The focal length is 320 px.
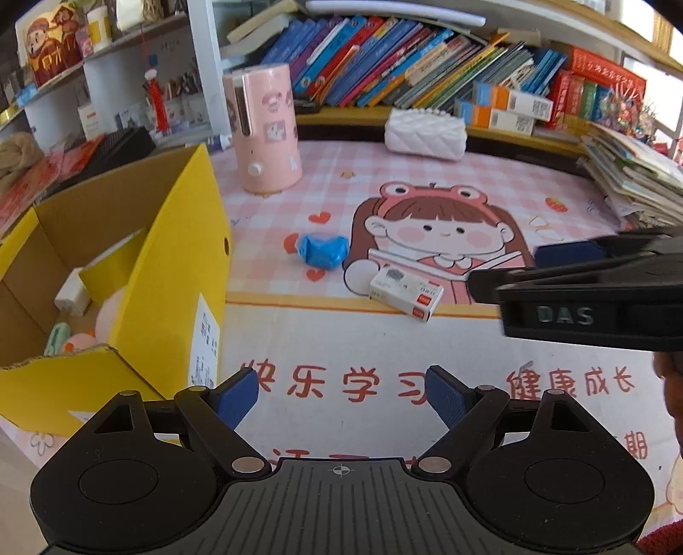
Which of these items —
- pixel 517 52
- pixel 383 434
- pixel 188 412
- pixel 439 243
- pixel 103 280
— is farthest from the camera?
pixel 517 52

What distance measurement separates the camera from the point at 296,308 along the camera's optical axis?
0.260 metres

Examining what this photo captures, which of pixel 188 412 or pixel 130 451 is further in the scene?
pixel 188 412

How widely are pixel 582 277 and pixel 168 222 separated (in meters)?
0.206

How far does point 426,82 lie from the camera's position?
0.478m

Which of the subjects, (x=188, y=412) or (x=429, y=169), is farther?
(x=429, y=169)

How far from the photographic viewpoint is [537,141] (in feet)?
1.466

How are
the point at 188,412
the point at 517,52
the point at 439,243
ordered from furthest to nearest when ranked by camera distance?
the point at 517,52, the point at 439,243, the point at 188,412

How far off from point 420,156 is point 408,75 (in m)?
0.185

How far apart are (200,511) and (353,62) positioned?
0.628 metres

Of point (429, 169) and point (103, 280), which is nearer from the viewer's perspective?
point (103, 280)

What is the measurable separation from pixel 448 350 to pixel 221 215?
232 mm

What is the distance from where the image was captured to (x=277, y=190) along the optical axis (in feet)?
1.276

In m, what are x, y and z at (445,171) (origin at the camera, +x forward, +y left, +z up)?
(0.421, -0.147, 0.179)

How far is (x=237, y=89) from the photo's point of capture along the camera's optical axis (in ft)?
0.930

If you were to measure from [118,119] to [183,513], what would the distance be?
3.122ft

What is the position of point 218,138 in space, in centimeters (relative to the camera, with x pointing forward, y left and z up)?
(49.9, 22.7, 28.6)

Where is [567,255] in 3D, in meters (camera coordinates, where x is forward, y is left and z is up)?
(0.153, -0.132, 0.023)

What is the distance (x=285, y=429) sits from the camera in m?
0.192

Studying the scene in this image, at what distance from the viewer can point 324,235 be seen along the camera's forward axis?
0.325 meters

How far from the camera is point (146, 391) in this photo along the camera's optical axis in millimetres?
122

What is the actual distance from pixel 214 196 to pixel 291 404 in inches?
7.44

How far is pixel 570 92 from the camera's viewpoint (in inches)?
16.61
